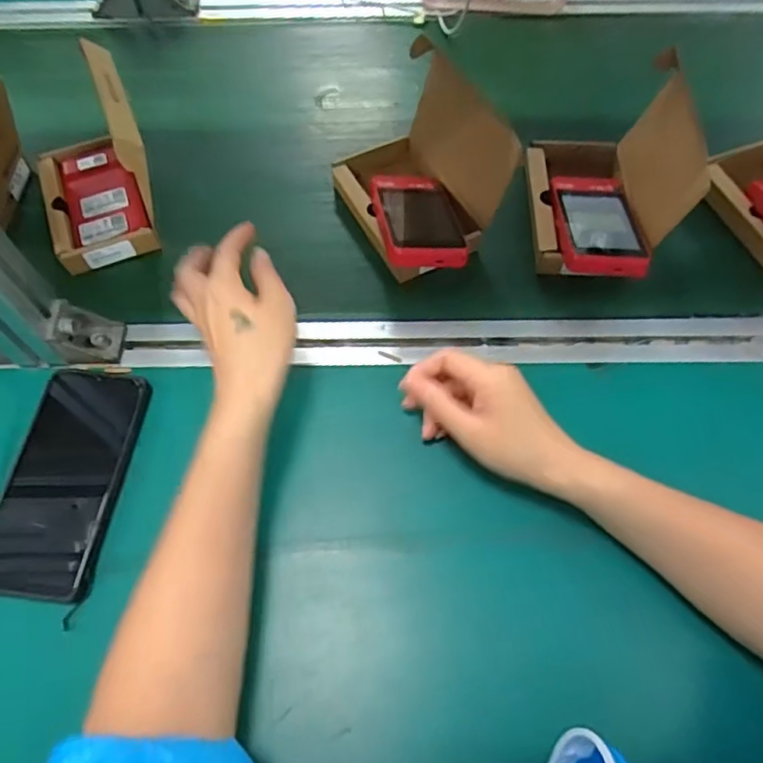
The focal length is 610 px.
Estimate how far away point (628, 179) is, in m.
0.46
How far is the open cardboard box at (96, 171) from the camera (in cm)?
51.8
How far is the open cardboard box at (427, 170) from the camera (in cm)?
53.3
